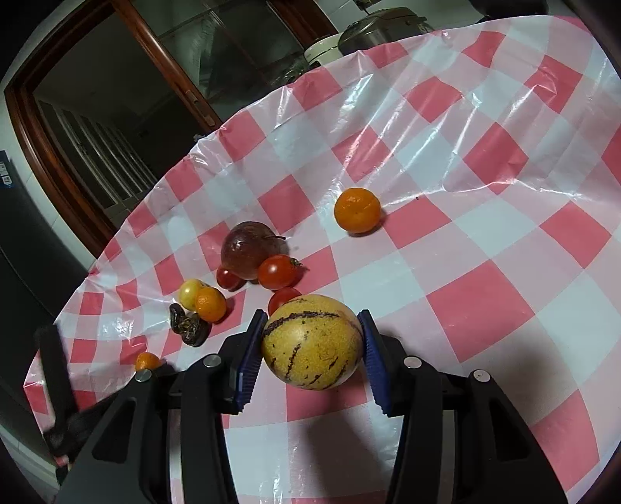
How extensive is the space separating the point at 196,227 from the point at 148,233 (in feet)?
0.332

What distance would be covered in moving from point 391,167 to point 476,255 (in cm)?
14.1

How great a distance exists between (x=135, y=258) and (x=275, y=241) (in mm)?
280

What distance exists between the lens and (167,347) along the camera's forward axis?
0.293 metres

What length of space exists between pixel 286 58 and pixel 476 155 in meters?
1.332

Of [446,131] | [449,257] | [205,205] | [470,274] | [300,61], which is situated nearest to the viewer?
[470,274]

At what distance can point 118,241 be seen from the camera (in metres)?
0.329

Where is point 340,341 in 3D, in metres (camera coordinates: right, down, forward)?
(0.012, 0.034, 0.092)

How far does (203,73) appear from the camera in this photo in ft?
2.963

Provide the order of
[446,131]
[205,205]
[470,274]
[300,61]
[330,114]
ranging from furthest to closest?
[300,61] > [205,205] > [330,114] > [446,131] > [470,274]

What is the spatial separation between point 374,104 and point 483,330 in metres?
0.265

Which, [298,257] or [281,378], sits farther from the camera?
[298,257]

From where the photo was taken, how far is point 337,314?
3.91 inches

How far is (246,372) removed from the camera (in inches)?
3.08

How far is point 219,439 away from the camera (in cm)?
4.7

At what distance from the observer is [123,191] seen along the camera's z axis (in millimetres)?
1423

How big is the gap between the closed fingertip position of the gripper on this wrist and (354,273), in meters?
0.088

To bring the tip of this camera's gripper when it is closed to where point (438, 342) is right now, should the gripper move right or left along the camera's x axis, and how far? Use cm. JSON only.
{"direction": "right", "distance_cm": 7.5}

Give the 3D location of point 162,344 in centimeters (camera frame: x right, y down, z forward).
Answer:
(-23.5, 13.8, 30.5)

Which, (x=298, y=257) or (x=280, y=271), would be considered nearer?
(x=280, y=271)

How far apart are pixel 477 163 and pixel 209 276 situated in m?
0.368

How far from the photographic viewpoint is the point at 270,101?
0.247 metres

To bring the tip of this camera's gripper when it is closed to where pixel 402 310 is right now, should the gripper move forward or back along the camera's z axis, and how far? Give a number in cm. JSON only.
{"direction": "forward", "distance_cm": 2.5}

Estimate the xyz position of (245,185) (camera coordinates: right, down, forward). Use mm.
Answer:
(-85, -92, 287)

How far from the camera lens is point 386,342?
93 millimetres

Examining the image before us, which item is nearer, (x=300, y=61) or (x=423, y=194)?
(x=423, y=194)

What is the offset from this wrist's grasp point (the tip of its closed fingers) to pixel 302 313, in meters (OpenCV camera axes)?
(-0.005, -0.013, -0.031)
